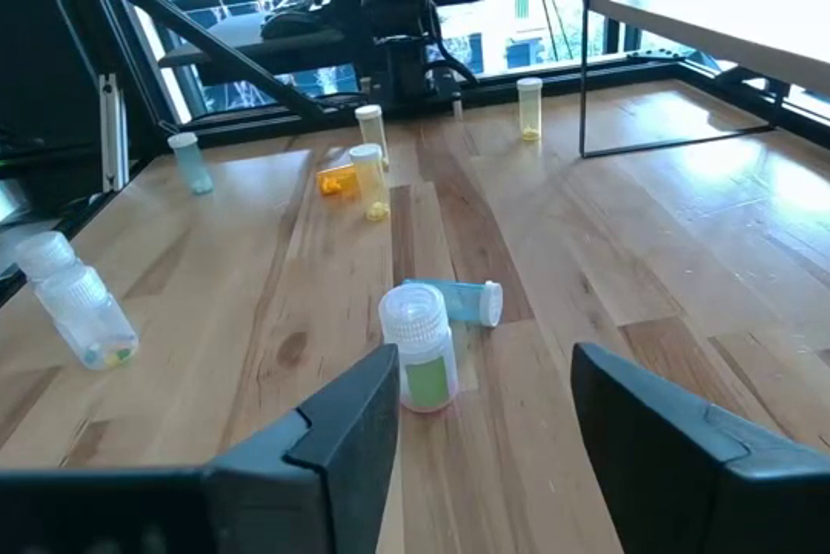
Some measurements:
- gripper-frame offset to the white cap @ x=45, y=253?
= Left 0.283 metres, down 0.045 metres and forward 0.222 metres
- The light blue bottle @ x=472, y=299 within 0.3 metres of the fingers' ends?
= Yes
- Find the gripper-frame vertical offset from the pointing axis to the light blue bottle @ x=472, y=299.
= Down 0.062 metres
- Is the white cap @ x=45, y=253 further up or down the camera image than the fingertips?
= Up
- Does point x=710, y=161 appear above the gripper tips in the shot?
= Yes
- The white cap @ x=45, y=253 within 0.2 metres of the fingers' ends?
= No
